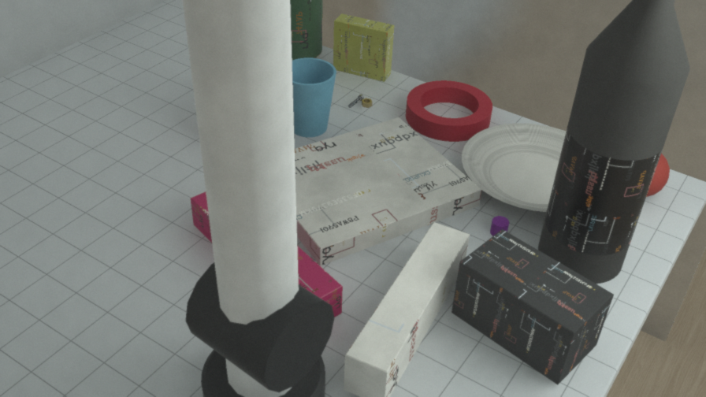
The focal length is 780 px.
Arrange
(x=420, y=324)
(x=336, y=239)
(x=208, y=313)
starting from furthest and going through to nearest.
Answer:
(x=336, y=239) → (x=420, y=324) → (x=208, y=313)

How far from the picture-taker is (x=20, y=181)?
891mm

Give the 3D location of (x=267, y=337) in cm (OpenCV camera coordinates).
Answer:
(-6.1, 10.0, 55.9)

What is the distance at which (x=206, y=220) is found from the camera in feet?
2.649

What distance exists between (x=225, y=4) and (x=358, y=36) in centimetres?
67.3

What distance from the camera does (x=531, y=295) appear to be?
26.75 inches

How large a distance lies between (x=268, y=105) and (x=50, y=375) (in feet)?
1.226

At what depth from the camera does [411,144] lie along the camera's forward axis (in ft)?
3.061

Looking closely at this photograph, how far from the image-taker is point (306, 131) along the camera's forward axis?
0.974 m

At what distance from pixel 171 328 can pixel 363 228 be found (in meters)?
0.218

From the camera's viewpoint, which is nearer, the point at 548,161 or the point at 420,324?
the point at 420,324

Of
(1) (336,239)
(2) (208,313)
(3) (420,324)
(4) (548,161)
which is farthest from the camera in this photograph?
(4) (548,161)

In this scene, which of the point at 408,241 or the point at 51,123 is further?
the point at 51,123

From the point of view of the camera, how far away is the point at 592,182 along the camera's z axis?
719 millimetres

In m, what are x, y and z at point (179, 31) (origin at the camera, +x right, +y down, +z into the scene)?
(-0.266, -0.255, 1.192)

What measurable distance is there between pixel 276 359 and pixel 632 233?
39.6 centimetres

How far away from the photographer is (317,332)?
1.972 feet

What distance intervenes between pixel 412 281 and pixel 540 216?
22.7cm

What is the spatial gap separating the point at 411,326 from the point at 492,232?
0.685 ft

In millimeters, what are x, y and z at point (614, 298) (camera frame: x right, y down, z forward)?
(261, 99, 778)

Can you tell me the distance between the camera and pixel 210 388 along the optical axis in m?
0.632

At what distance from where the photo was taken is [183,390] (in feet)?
2.207

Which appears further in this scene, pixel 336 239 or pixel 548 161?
pixel 548 161
